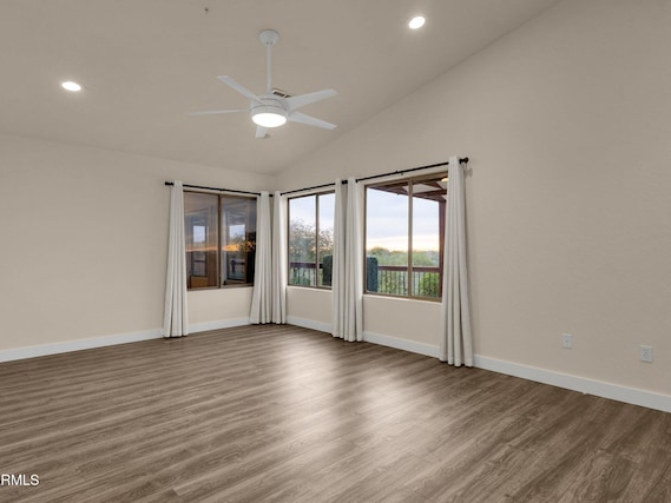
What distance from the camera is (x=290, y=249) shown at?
724 centimetres

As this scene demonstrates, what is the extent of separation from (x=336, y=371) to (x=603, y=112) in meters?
3.64

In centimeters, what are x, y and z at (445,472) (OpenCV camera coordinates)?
(65, 132, 231)

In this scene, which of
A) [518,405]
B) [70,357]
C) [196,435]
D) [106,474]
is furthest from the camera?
[70,357]

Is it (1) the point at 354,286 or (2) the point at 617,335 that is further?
(1) the point at 354,286

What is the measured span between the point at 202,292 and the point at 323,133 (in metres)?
3.26

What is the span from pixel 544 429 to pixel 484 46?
12.9ft

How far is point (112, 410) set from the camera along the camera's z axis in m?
3.20

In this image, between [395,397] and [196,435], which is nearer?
[196,435]

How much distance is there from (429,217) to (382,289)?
1.30 metres

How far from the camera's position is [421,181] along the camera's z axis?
5.22m

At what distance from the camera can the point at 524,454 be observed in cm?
252

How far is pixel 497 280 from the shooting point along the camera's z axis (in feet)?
14.1

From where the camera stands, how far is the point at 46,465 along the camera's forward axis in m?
2.36

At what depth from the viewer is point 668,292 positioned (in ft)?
10.7

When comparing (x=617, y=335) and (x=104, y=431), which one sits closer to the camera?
(x=104, y=431)

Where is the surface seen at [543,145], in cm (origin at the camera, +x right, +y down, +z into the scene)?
(211, -108, 396)

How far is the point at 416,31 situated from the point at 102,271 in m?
5.00

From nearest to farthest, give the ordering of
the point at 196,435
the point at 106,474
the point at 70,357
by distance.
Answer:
the point at 106,474 → the point at 196,435 → the point at 70,357

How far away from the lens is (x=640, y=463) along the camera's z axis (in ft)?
7.98

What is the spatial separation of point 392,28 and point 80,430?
4.39 meters

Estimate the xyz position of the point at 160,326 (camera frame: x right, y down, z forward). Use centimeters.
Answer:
(-269, 116, 591)

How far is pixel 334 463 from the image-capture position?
240 cm
